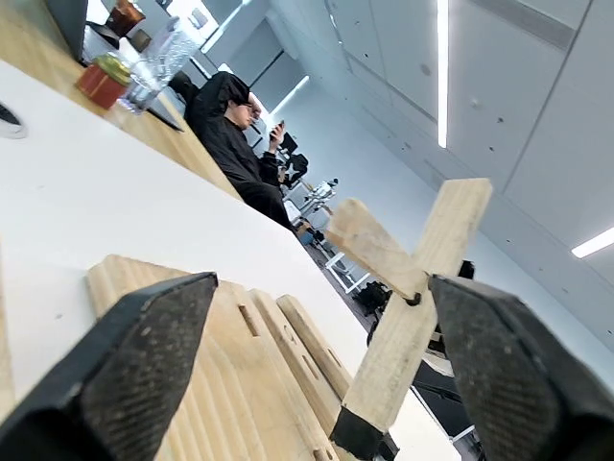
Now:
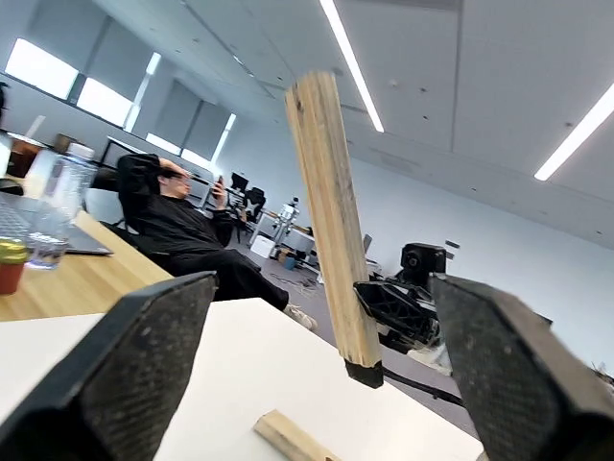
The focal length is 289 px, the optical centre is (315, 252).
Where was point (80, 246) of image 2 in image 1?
[158, 111]
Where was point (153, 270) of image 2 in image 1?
[210, 163]
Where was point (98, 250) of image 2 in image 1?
[171, 122]
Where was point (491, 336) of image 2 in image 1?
on the gripper
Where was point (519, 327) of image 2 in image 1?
on the gripper
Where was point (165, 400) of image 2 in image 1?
on the gripper
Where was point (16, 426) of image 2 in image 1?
on the gripper
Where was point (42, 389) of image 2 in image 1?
on the gripper
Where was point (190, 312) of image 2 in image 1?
on the gripper
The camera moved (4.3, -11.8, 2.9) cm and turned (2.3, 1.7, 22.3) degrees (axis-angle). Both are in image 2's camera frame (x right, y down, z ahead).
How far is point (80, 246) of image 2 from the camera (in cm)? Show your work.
Match in image 1: (158, 111)
Lens distortion: small
Without the rotation = (158, 111) rotated by (-2.3, -1.7, -22.3) degrees = (109, 194)
Parallax in y = 194 - 246 = -52 px
Pixels from centre = 194 - 252 = -58 px
Depth = (focal length · move down - pixels from centre · move ahead) / parallax = (289 · (-11.8) - (-58) · 2.9) / (-52) = (-3410.2 - (-168.2)) / (-52) = -3242 / (-52) = 62.3 cm
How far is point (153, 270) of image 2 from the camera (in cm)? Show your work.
Match in image 1: (210, 163)
Lens distortion: small
Without the rotation = (210, 163) rotated by (-2.3, -1.7, -22.3) degrees = (177, 222)
Parallax in y = 222 - 270 = -48 px
Pixels from centre = 222 - 252 = -30 px
Depth = (focal length · move down - pixels from centre · move ahead) / parallax = (289 · (-11.8) - (-30) · 2.9) / (-48) = (-3410.2 - (-87)) / (-48) = -3323.2 / (-48) = 69.2 cm
